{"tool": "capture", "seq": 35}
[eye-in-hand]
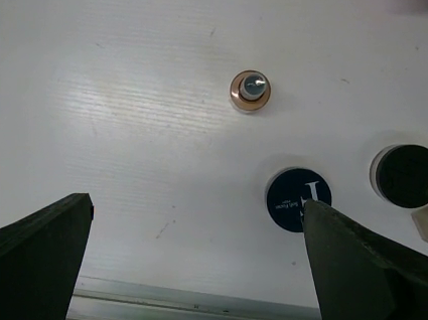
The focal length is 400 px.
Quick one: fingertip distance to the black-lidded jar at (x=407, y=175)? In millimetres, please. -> 298 mm
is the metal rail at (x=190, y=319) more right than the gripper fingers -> no
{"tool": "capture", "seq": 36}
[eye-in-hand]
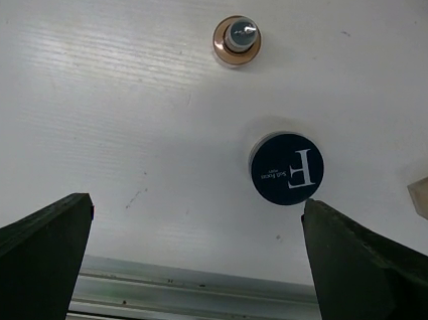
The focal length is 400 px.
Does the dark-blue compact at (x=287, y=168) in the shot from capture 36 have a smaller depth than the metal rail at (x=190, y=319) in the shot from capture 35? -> yes
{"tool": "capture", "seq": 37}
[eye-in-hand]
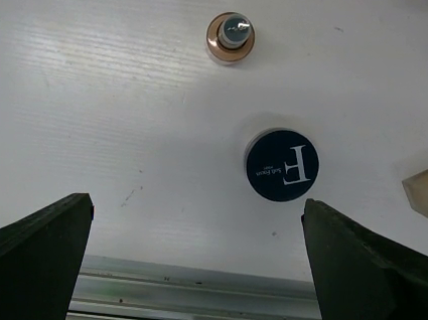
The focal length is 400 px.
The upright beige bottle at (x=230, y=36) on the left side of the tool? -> no
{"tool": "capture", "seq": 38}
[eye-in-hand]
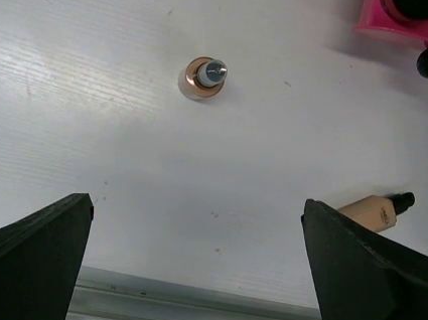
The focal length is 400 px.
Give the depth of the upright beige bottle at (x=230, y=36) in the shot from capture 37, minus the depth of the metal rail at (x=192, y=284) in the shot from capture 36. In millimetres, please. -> -130 mm
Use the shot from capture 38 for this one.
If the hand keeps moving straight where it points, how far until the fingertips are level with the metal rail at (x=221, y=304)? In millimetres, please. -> 75 mm
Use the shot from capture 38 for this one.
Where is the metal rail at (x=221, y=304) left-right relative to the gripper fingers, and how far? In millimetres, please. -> right by 18 mm
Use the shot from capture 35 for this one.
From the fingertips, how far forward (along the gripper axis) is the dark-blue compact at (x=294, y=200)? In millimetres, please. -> 132 mm
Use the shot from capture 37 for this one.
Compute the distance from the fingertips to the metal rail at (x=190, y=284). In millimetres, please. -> 263 mm
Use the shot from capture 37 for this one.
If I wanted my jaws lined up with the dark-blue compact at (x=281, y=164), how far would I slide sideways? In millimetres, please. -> right by 66 mm
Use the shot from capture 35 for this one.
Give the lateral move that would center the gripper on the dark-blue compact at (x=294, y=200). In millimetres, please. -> right by 86 mm
